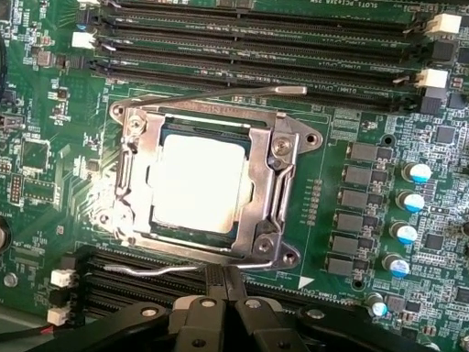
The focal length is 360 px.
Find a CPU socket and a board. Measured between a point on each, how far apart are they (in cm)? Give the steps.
CPU socket: at (206, 169), depth ≈ 16.6 cm
Board: at (25, 173), depth ≈ 19.7 cm
Offset in the image plane ≈ 9.8 cm
Depth offset = 19.7 - 16.6 = 3.1 cm
Distance = √(offset in the image plane² + depth offset²) = √(9.8² + 3.1²) = 10.3 cm
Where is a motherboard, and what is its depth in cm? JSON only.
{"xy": [332, 174], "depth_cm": 16.3}
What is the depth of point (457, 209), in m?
0.15
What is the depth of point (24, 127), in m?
0.19
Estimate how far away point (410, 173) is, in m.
0.15
